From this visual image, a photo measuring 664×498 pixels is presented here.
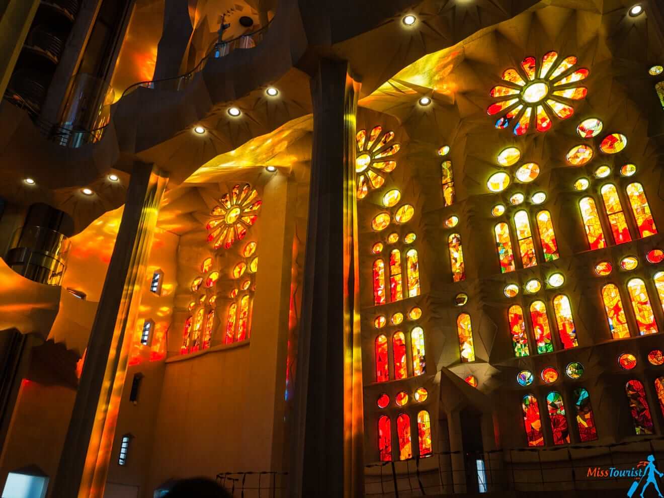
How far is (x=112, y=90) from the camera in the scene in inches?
687

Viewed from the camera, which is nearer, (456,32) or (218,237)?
(456,32)

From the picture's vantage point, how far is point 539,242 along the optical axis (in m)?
12.7

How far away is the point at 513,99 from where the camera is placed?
46.4ft

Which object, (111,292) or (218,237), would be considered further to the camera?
(218,237)

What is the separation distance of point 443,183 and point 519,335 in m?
4.77

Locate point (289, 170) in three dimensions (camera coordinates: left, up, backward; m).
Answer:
(1.29, 2.38, -16.52)

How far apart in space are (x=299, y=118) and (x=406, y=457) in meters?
9.15

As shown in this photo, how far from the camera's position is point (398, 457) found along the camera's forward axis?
1264cm

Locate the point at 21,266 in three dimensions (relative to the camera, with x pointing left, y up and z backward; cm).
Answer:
(790, -45, -1379)

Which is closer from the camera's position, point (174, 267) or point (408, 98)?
point (408, 98)

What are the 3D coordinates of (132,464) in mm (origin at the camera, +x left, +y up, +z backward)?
(5895, -6371, -16031)

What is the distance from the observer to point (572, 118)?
43.2ft

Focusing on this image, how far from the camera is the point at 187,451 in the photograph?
15.6m

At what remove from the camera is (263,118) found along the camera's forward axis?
11.5m

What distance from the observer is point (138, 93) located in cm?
1216

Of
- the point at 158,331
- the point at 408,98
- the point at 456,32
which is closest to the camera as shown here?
the point at 456,32

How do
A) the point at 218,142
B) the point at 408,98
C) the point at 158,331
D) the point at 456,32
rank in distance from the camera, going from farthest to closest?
the point at 158,331 → the point at 408,98 → the point at 218,142 → the point at 456,32

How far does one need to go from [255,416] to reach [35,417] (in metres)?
6.03

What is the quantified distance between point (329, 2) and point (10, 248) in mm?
10505

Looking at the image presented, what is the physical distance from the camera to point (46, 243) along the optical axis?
1444cm

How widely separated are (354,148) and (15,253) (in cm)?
989

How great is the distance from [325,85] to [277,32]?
153 centimetres
